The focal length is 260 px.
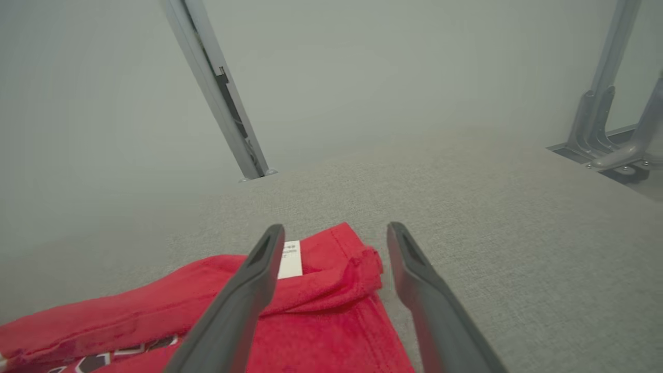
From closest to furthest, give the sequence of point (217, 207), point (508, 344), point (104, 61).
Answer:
point (508, 344), point (217, 207), point (104, 61)

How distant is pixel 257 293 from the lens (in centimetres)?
7.7

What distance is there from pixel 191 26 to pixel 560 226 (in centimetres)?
66.4

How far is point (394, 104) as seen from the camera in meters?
0.631

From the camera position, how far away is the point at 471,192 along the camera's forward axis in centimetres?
25.5

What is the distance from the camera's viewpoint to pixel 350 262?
0.168 metres

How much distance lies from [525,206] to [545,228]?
0.028 meters

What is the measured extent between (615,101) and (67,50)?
133.6cm

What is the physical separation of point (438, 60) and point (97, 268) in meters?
0.720

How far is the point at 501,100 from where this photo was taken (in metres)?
0.654

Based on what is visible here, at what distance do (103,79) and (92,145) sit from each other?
0.161m

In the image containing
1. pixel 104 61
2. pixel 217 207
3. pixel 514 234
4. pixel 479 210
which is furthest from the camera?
pixel 104 61

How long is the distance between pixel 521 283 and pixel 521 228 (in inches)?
2.25

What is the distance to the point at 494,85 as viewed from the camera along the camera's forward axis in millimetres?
630

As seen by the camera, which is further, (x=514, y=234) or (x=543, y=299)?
(x=514, y=234)

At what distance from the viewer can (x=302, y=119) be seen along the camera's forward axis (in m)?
0.626

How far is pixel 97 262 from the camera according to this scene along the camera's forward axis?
28.5 cm

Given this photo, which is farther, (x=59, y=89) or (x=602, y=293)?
(x=59, y=89)

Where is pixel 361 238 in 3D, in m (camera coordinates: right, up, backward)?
(0.027, -0.028, -0.227)

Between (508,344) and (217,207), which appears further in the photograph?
(217,207)

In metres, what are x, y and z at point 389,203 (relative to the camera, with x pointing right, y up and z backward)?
(0.059, 0.003, -0.262)

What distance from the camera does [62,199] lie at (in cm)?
63.3

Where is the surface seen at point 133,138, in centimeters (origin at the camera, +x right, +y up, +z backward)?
(-45.9, 16.0, -58.5)
